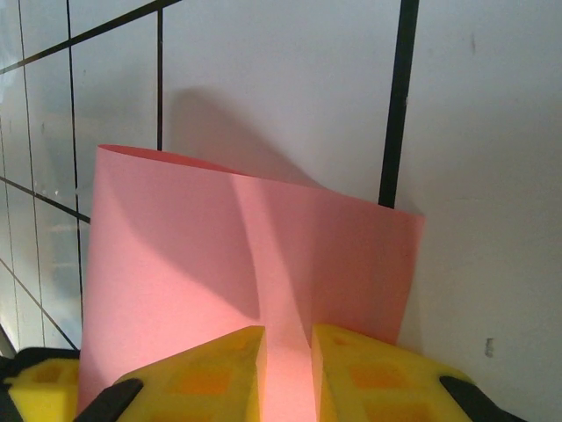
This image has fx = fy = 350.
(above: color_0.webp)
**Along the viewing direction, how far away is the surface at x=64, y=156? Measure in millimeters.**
approximately 221 millimeters

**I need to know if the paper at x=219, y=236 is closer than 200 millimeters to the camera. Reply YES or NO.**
YES

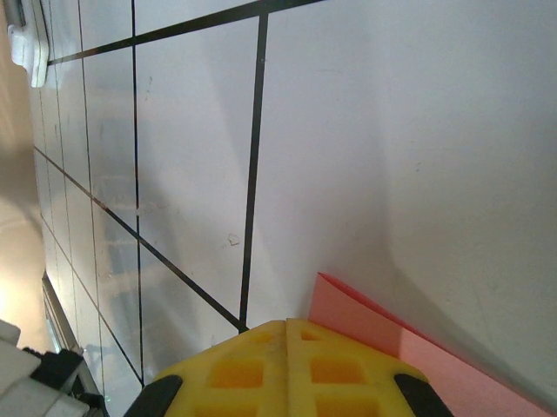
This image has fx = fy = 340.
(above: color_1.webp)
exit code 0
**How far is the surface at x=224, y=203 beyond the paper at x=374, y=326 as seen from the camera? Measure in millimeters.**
approximately 41 millimeters

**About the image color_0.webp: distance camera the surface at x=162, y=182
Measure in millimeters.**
approximately 102 millimeters

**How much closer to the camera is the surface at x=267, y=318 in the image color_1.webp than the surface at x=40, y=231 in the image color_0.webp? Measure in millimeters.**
170 millimeters

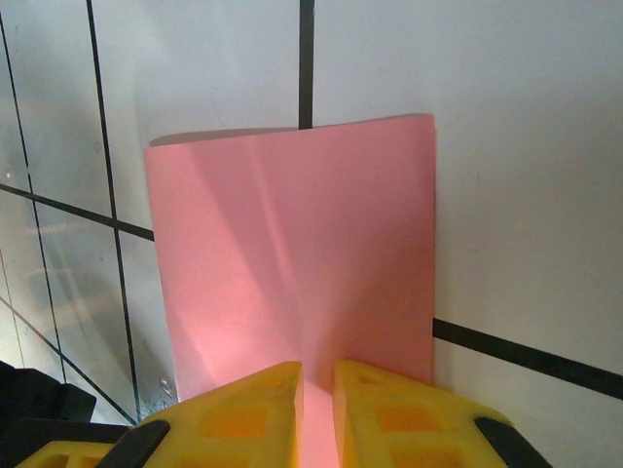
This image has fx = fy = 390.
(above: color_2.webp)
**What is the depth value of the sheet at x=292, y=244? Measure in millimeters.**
approximately 92 millimeters

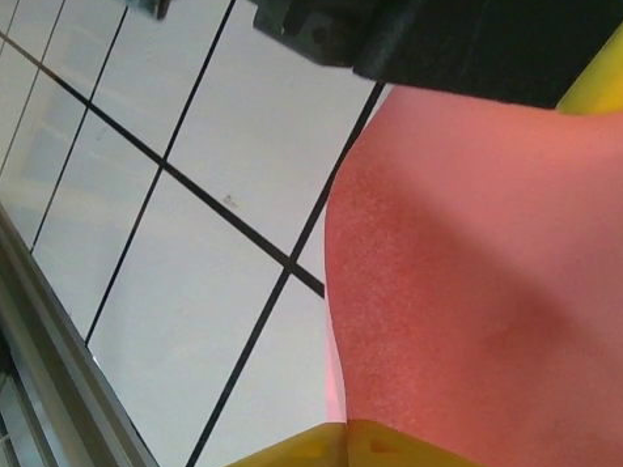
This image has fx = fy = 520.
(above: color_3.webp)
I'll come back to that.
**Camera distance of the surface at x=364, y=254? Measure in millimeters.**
approximately 152 millimeters

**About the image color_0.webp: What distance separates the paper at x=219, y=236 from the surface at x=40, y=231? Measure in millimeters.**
approximately 253 millimeters

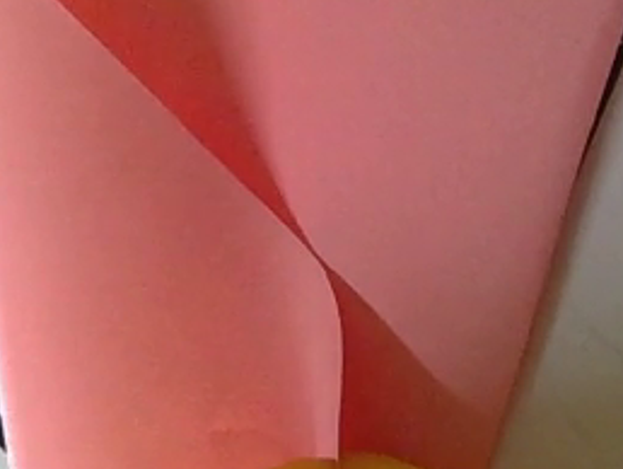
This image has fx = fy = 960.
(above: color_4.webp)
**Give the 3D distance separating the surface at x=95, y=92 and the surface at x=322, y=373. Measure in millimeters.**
approximately 45 millimeters

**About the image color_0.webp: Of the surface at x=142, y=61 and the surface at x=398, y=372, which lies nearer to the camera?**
the surface at x=398, y=372

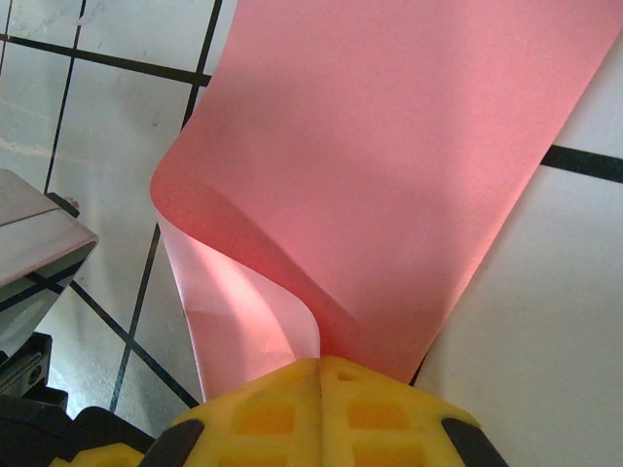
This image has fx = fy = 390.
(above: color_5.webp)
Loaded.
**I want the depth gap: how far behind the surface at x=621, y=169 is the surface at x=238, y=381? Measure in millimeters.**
approximately 46 millimeters

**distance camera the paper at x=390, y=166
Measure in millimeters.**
approximately 88 millimeters

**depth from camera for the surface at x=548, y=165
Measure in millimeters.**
approximately 71 millimeters

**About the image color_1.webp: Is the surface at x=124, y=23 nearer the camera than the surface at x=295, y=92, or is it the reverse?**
the surface at x=295, y=92

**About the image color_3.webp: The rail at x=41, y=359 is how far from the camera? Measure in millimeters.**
approximately 288 millimeters

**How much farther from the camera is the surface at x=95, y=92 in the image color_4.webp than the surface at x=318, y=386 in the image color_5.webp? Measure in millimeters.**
40 millimeters

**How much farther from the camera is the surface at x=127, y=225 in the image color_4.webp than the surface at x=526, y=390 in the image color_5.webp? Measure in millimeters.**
41 millimeters

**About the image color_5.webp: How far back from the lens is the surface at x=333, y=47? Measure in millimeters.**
approximately 98 millimeters

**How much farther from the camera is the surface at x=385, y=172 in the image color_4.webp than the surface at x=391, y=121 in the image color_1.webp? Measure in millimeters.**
24 millimeters

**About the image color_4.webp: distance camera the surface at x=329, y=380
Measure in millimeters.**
approximately 97 millimeters

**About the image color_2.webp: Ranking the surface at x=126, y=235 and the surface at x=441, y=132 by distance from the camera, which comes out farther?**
the surface at x=126, y=235

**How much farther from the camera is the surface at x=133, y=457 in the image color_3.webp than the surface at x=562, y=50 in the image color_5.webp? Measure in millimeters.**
143 millimeters

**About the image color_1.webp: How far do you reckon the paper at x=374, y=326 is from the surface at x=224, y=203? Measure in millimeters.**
approximately 64 millimeters

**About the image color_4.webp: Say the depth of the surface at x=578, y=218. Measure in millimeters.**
approximately 83 millimeters

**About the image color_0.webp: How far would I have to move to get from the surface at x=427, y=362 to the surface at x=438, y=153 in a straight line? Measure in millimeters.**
approximately 42 millimeters

